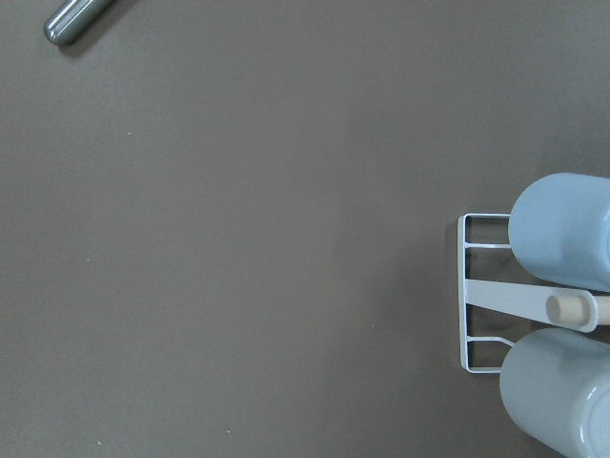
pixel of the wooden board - wooden board not found
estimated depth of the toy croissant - not visible
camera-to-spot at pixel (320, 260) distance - 38.2 cm
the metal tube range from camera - 39.0 cm
